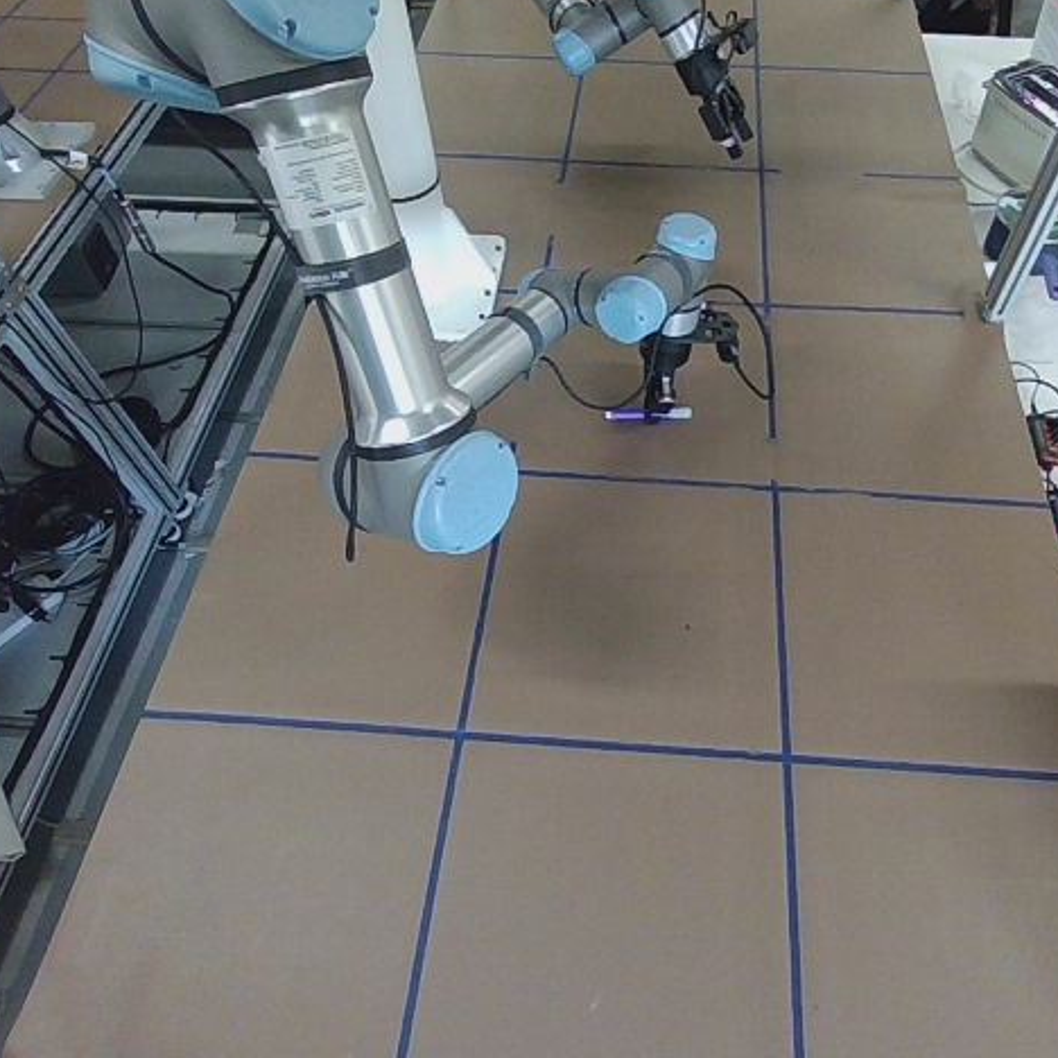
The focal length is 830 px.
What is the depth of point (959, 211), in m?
1.620
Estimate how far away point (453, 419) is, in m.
0.739
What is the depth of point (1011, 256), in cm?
135.0
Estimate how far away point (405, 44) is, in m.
1.118
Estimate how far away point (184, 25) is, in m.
0.591
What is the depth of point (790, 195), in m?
1.645
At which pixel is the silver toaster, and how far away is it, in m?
(1022, 107), 1.744 m
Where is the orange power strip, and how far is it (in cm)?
(1052, 437), 137.9 cm
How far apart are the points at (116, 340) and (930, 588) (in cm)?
237.6
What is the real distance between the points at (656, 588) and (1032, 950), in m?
0.586
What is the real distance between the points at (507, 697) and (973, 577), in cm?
65.2
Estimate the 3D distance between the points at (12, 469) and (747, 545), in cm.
198.0
